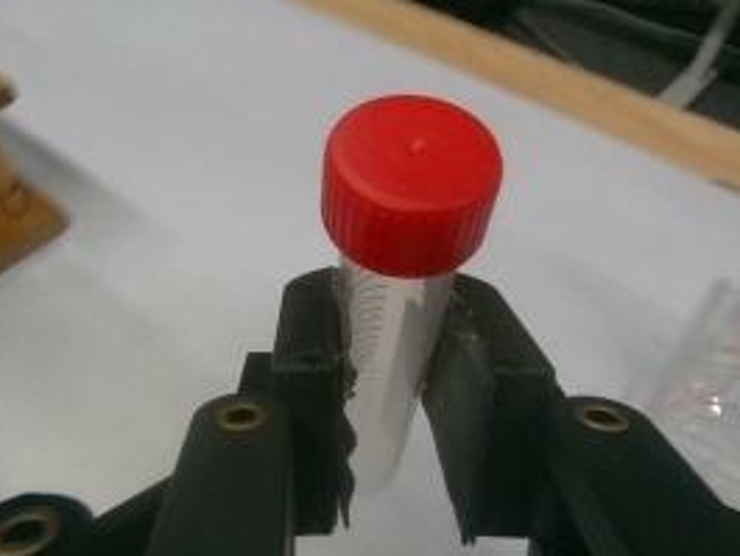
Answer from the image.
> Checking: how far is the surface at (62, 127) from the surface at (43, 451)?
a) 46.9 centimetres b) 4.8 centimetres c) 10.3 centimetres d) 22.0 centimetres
d
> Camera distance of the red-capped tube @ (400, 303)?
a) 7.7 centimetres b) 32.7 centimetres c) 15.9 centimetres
a
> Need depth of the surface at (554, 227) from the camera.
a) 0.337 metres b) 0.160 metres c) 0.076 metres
a
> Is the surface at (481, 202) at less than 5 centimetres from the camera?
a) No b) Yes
a
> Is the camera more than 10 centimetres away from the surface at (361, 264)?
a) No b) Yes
a
